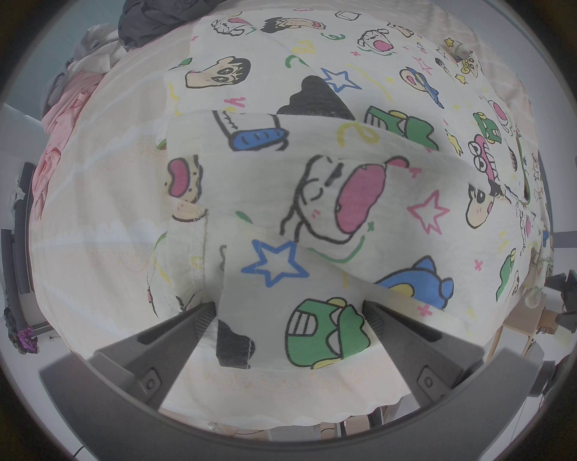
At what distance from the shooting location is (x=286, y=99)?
0.215 feet

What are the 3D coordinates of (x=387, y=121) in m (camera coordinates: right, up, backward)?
(0.060, 0.066, -0.072)

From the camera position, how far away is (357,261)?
6.5 cm

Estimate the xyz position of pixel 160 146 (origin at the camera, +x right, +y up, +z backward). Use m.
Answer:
(-0.084, 0.055, -0.076)

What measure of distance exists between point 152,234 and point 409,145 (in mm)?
148

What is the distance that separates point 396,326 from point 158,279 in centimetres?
12.6

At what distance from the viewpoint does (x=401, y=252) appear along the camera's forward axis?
6.7cm

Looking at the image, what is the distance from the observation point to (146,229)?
7.7 centimetres

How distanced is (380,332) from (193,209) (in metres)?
0.113

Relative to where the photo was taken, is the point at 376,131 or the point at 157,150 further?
the point at 157,150

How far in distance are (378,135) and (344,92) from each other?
4.8 centimetres

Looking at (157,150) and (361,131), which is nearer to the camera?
(361,131)

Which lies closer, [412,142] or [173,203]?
[412,142]

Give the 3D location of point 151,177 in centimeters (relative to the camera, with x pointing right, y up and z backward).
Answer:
(-8.9, 3.5, -7.8)

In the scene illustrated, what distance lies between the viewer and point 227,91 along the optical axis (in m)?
0.067

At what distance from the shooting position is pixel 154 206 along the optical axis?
0.255ft

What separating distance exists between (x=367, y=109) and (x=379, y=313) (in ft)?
0.376

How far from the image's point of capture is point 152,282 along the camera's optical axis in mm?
74

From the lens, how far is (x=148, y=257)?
0.076 metres

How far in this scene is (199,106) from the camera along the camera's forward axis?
66 millimetres
